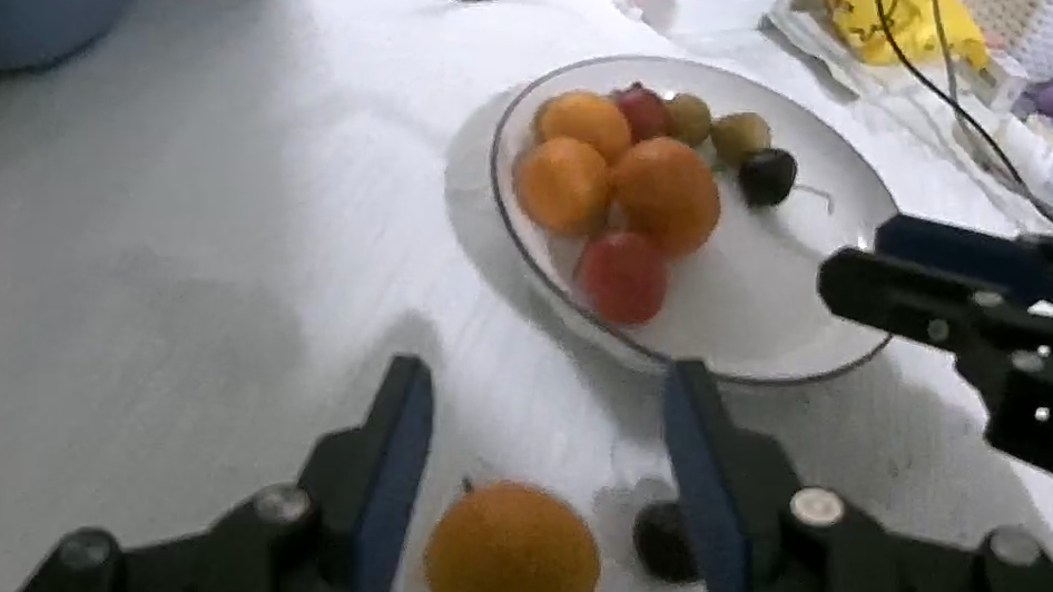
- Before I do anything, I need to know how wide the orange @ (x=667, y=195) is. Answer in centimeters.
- Probably around 4.2 cm.
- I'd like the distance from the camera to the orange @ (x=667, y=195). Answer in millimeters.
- It's about 232 mm away.
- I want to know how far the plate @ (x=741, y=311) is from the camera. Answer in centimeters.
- The plate @ (x=741, y=311) sits about 24.9 cm away.
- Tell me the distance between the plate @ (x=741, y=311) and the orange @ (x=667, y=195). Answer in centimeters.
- About 5.7 cm, straight-line.
